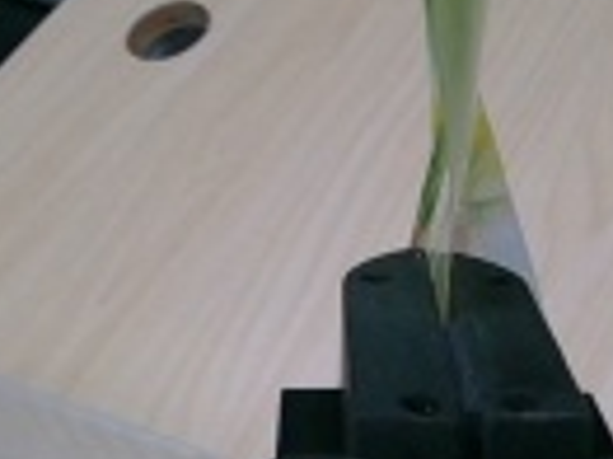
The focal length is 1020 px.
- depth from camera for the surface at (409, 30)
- 20.9 in
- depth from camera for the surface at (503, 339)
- 3.8 in
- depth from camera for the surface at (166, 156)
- 20.3 in
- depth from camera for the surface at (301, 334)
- 16.7 in
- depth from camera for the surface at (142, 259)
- 18.7 in
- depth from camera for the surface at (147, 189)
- 19.9 in
